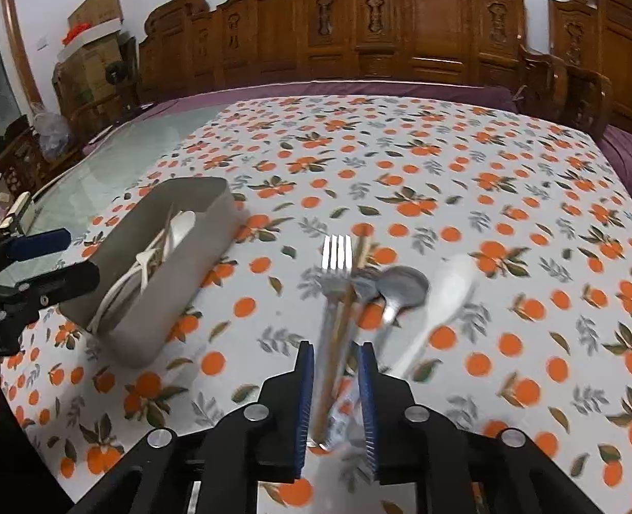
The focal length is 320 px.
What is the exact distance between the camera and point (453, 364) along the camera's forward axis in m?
0.199

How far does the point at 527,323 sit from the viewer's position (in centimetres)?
20.7

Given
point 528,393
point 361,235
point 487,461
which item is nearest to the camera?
point 487,461

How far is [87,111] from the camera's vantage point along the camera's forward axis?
4.487 feet

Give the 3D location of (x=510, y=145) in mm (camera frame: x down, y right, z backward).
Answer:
(-183, 304, -408)

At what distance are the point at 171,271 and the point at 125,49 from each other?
2.269 meters

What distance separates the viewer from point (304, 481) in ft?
0.521

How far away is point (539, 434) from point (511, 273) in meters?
0.145

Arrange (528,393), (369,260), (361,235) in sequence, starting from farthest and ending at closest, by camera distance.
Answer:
(361,235)
(369,260)
(528,393)

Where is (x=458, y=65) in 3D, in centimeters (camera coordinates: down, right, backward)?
(-74.4, 52.5, -95.6)

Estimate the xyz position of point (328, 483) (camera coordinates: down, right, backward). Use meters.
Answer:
(0.137, 0.006, -0.156)

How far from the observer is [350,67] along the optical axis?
1.141 m

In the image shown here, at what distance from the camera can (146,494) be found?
43 millimetres

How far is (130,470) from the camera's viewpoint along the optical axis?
0.160 ft

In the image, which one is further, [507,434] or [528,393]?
[528,393]

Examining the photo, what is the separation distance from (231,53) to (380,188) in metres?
1.436

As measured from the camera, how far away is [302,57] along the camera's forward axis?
1.198m

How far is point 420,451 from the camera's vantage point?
2.47 inches

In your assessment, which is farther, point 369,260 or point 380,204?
point 380,204

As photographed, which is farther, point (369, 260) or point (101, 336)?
point (369, 260)

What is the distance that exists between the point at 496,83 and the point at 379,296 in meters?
1.150

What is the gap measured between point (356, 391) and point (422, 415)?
0.438 feet

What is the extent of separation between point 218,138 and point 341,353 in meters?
0.508
